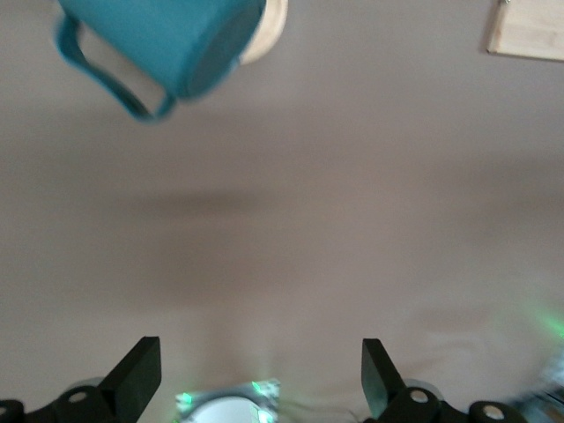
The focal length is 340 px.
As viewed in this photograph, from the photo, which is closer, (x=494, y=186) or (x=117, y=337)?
(x=117, y=337)

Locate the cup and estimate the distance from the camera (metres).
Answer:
(168, 40), 0.178 metres

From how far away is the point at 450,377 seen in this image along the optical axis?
855 mm

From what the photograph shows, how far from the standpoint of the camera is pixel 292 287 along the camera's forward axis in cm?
59.4

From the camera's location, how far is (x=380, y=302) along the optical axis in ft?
2.19

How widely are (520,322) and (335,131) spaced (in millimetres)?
722

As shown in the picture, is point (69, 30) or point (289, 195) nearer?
point (69, 30)

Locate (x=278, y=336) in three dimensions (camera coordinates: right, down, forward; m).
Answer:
(-0.013, 0.226, 0.637)

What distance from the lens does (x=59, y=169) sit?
0.42 metres

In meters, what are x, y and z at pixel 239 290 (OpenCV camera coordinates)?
(-0.076, 0.125, 0.567)

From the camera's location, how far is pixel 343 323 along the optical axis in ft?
2.19

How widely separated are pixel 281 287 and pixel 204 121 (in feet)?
1.00

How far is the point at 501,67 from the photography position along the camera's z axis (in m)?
0.51

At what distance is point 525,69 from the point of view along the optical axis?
0.52 m

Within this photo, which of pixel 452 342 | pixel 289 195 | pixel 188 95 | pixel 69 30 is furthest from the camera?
pixel 452 342

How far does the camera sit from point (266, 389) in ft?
2.28

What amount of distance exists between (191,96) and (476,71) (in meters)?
0.47

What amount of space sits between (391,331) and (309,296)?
230mm
